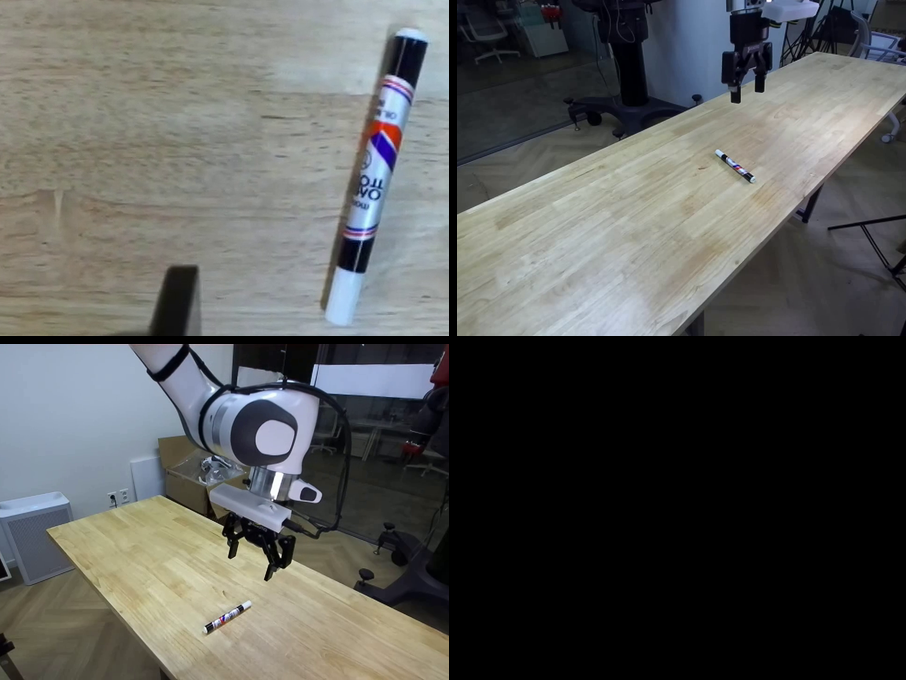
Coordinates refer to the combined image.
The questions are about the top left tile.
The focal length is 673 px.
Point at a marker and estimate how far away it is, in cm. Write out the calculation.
Location: (378, 163)
Endpoints: (330, 322), (412, 28)
Apparent size = √((412 - 330)² + (322 - 28)²) = 305 px
Physical size ≈ 14.6 cm
Depth = focal length × physical size / apparent size = 673 × 14.6 / 305 = 32.2 cm
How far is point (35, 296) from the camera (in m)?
0.337
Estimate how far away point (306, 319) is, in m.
0.349
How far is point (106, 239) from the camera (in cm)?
33.4
